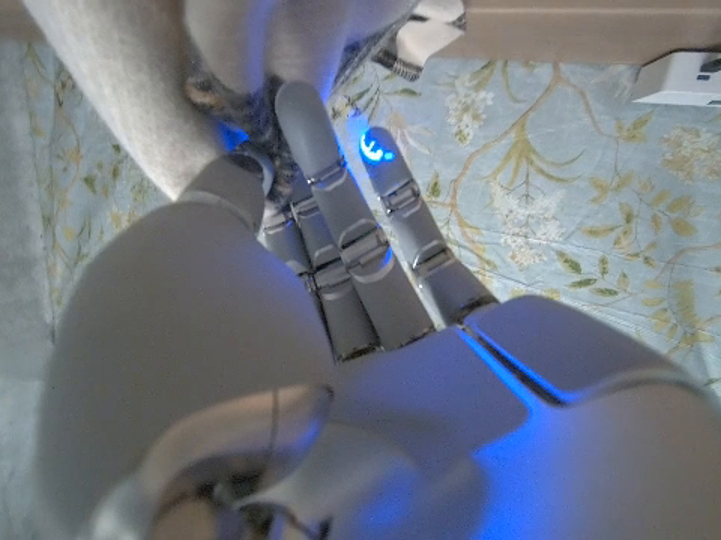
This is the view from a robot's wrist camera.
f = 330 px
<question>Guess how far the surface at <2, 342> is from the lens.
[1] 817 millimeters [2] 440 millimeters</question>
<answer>[1] 817 millimeters</answer>
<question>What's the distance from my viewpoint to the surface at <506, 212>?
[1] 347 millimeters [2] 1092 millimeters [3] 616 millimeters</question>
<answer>[3] 616 millimeters</answer>
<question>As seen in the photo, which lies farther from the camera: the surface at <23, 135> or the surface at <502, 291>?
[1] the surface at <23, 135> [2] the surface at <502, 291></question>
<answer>[1] the surface at <23, 135></answer>
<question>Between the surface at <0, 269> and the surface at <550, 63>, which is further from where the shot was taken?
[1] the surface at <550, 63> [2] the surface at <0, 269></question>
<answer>[2] the surface at <0, 269></answer>
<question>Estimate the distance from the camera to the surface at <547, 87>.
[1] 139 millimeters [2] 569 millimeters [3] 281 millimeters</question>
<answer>[2] 569 millimeters</answer>
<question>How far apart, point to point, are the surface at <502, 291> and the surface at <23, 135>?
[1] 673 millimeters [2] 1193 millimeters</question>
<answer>[2] 1193 millimeters</answer>
